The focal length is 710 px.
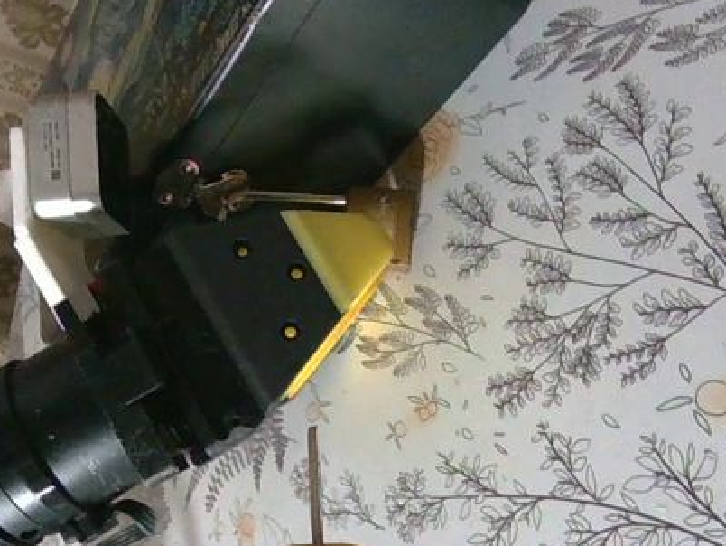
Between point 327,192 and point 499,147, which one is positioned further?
point 327,192

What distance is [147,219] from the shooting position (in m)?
0.252

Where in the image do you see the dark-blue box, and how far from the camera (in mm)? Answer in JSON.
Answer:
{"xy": [396, 42], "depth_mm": 239}

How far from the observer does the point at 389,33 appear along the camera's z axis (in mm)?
235

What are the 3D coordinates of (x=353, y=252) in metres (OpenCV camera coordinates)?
(-0.003, -0.006, 0.218)

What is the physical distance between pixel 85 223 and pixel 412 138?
0.127 metres

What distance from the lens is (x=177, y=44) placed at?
25.6cm

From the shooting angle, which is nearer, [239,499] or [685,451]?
[685,451]

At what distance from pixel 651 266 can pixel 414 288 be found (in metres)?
0.089

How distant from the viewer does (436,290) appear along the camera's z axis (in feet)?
0.835

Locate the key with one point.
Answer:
[315,485]

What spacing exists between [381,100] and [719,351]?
0.139 metres

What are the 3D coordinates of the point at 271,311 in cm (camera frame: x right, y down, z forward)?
(-2.7, 1.2, 20.7)

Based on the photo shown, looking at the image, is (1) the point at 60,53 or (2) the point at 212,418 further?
(1) the point at 60,53

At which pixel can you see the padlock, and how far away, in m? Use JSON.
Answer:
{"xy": [400, 217], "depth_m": 0.264}

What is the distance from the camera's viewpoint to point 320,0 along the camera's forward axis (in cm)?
21.7

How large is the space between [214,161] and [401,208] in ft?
0.233

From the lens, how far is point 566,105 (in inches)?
9.01

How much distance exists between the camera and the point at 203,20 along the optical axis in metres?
0.242

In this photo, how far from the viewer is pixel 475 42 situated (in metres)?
0.251
